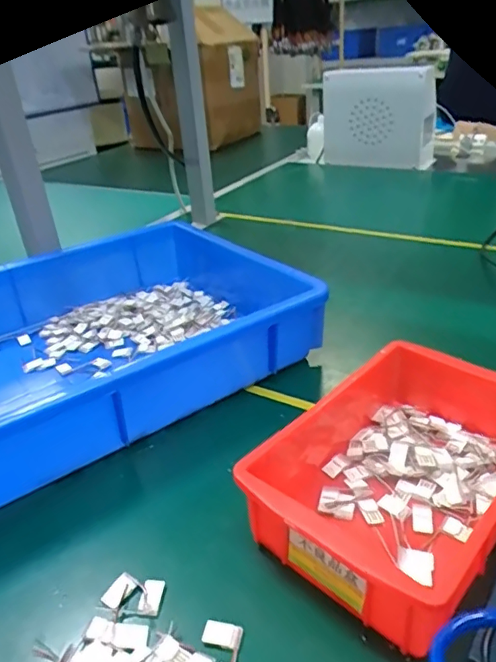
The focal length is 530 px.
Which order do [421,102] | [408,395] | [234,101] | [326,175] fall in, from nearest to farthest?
[408,395], [421,102], [326,175], [234,101]

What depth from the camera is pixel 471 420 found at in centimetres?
39.3

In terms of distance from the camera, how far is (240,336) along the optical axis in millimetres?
422

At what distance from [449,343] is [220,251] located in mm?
282

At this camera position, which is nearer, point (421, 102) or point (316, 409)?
point (316, 409)

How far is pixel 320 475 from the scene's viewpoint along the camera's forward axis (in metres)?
0.377

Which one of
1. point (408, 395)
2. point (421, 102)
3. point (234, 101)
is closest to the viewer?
point (408, 395)

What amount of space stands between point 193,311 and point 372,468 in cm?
27.4

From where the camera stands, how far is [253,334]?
430 mm

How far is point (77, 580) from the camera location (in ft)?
1.030

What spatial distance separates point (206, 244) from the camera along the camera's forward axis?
24.76 inches

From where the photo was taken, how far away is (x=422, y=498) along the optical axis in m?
0.348

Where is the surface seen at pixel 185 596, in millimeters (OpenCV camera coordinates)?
(-36, 154, 304)

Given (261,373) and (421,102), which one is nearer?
(261,373)

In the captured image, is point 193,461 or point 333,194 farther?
point 333,194

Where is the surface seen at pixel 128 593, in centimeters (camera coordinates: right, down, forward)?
(-7.0, 15.2, 30.5)

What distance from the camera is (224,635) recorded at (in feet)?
0.926

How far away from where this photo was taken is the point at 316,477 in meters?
0.373

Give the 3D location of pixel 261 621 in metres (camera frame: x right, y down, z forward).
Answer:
(0.007, 0.161, 0.291)

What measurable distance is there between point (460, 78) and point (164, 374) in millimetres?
1716

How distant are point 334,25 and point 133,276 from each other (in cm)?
190.5

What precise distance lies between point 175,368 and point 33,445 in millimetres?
110

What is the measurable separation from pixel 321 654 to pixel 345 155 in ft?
3.075
